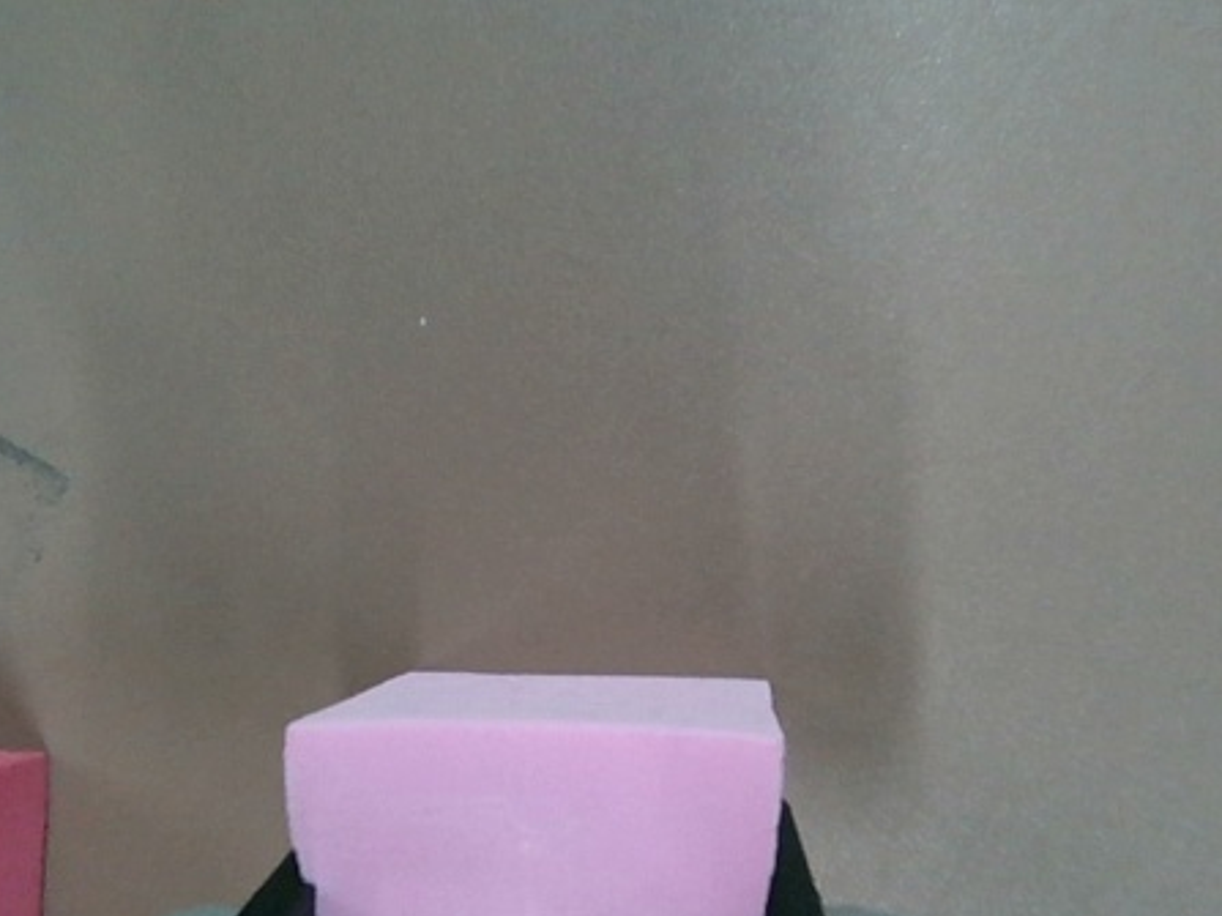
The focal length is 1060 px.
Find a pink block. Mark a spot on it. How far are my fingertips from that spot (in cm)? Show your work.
Where the fingertips would meet: at (554, 890), depth: about 16.4 cm
Pink block: at (537, 854), depth: about 12.6 cm
Forward = object depth - fingertip depth = 12.6 - 16.4 = -3.8 cm
Right of the fingertips: about 0.0 cm
Down from the fingertips: about -1.9 cm
Distance = sqrt(forward^2 + right^2 + down^2) = sqrt((-3.8)^2 + 0.0^2 + (-1.9)^2) = 4.2 cm
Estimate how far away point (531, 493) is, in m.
0.19
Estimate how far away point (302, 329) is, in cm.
19.2
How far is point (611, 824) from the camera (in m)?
0.12
